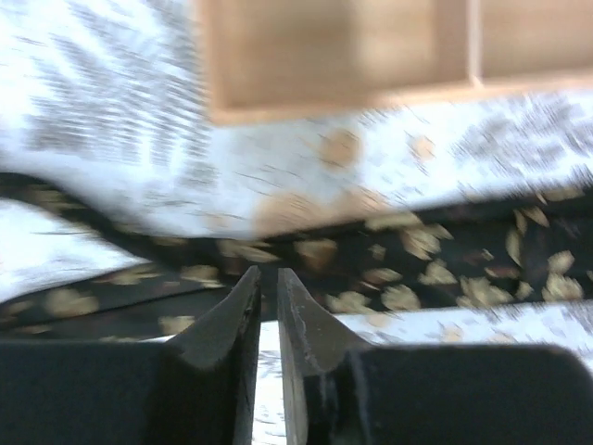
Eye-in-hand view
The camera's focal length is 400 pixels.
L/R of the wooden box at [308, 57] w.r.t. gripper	Right
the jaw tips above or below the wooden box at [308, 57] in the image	Below
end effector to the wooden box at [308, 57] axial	5 inches
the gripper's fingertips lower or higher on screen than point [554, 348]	Higher
